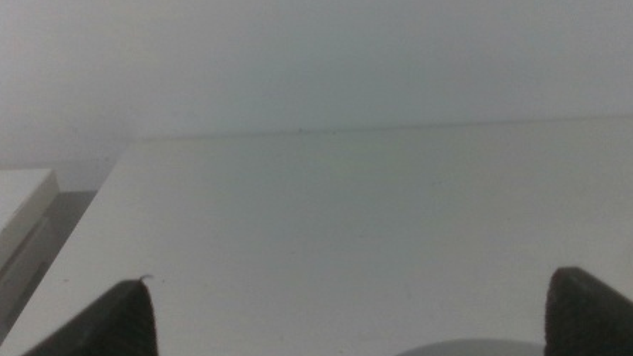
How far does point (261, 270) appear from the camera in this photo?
44.5 cm

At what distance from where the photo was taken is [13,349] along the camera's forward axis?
1.283ft

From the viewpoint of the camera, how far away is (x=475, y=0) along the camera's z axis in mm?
574

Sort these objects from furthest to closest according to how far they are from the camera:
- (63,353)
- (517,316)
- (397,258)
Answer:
(397,258) → (517,316) → (63,353)

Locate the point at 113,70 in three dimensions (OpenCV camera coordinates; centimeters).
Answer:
(-19.4, -10.3, 61.8)

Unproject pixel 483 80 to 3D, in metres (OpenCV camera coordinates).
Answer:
(0.160, -0.094, 0.610)

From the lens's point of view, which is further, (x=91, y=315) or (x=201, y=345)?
(x=201, y=345)

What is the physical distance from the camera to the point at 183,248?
474 millimetres

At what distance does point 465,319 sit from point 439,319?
1.5 cm

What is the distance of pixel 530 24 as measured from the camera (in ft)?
1.915

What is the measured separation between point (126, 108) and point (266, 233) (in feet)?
0.786

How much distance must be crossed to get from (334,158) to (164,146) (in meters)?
0.172

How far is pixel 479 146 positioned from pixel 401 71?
0.335ft

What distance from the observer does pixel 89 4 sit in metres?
0.589

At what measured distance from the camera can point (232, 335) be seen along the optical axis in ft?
1.282

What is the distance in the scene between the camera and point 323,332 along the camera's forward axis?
15.21 inches

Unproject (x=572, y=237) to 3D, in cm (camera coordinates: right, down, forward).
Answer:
(18.1, 4.2, 45.4)

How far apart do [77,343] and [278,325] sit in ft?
1.014

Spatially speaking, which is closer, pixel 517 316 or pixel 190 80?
pixel 517 316

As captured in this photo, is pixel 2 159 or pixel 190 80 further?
pixel 2 159

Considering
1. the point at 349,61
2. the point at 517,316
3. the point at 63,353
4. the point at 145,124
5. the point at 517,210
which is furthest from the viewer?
the point at 145,124

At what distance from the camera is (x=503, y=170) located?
545 mm

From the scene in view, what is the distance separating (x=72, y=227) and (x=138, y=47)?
0.178 meters
